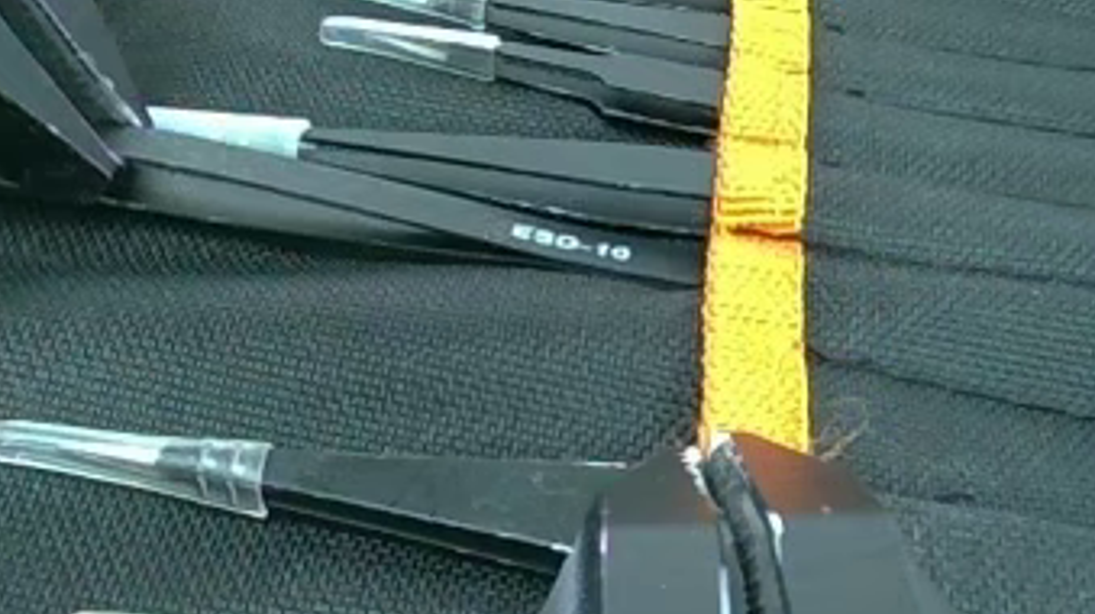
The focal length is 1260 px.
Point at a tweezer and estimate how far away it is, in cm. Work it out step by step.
Location: (663, 95)
Endpoints: (322, 38), (717, 102)
Apparent span = √((717 - 322)² + (102 - 38)²) = 400 px
Physical span ≈ 5.1 cm
Depth = focal length × physical span / apparent span = 1260 × 5.1 / 400 = 16.1 cm
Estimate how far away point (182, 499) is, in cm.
11.1
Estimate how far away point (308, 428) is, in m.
0.116
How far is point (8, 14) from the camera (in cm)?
13.2
